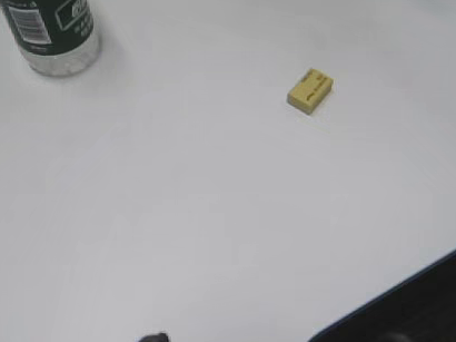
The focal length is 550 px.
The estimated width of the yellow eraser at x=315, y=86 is 2.1 centimetres.
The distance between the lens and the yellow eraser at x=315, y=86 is 40.2 centimetres.
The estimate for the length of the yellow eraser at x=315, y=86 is 3.2 centimetres.
